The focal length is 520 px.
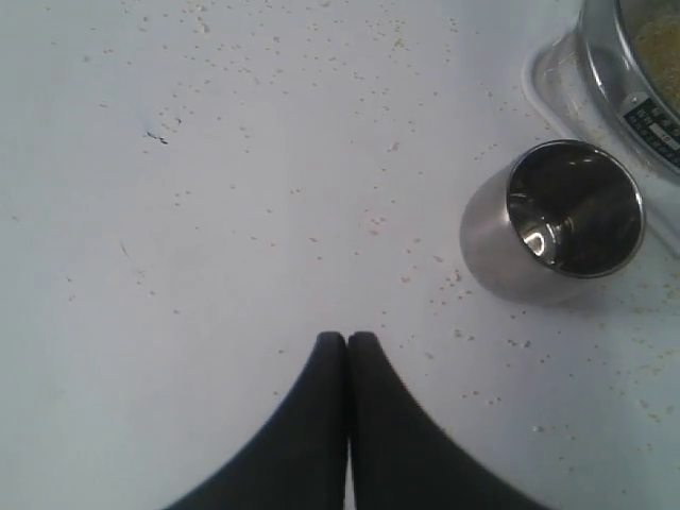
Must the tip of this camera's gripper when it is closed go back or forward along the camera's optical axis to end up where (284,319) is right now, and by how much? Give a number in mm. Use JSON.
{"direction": "forward", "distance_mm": 166}

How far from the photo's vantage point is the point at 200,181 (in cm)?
30.5

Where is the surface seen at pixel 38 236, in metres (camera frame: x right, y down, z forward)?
(-0.163, 0.003, 0.286)

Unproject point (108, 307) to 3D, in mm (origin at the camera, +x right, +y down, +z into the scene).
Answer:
(-122, 40, 279)

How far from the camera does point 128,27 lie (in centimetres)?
32.9

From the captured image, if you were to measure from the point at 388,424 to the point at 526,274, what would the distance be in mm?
179

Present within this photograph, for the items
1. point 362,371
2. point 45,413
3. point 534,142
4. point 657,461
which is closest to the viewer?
point 362,371

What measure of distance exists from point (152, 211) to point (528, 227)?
0.708ft

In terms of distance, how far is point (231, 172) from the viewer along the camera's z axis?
0.31 metres

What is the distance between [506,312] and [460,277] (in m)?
0.03

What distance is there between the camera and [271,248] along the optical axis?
29.7cm

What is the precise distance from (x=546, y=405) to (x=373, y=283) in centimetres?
11.4

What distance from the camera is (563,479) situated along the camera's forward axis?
27.5cm

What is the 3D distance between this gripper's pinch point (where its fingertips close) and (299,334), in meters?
0.17

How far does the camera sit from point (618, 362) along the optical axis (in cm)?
29.6

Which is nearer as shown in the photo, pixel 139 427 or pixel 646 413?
pixel 139 427

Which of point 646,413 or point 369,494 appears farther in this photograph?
point 646,413

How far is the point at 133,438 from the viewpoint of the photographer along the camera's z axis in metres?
0.26

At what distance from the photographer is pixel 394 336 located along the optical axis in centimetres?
28.9

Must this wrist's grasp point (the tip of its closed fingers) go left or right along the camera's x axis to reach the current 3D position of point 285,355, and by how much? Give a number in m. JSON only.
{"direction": "left", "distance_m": 0.030}

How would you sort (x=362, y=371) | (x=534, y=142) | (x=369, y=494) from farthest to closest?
(x=534, y=142)
(x=362, y=371)
(x=369, y=494)

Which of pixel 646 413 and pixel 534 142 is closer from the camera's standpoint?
pixel 646 413

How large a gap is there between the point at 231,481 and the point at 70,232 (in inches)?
10.35

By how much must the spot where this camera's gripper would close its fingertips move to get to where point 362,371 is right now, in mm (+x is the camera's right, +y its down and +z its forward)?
(3, -6, -24)

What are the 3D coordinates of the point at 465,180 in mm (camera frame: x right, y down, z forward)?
(78, -32, 321)

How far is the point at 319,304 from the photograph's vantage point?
290 mm

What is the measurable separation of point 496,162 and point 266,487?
0.964ft
